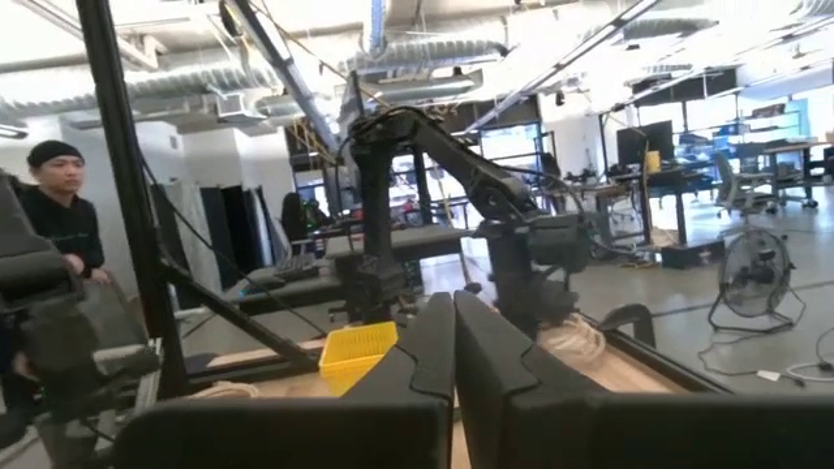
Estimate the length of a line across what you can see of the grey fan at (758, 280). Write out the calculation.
True size ≈ 43.2 cm
Edge pixels: (718, 279), (788, 281)
Size in pixels = sqrt((788 - 718)^2 + (281 - 279)^2) = 70 px
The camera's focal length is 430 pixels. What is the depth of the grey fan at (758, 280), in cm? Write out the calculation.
Distance = focal length * true size / size in pixels = 430 * 43.2 / 70 = 265.4 cm
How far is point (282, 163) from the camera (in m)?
5.079
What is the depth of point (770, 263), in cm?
274.4
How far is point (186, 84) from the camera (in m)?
4.233
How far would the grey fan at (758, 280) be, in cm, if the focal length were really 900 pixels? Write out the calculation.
Distance = focal length * true size / size in pixels = 900 * 43.2 / 70 = 555.4 cm
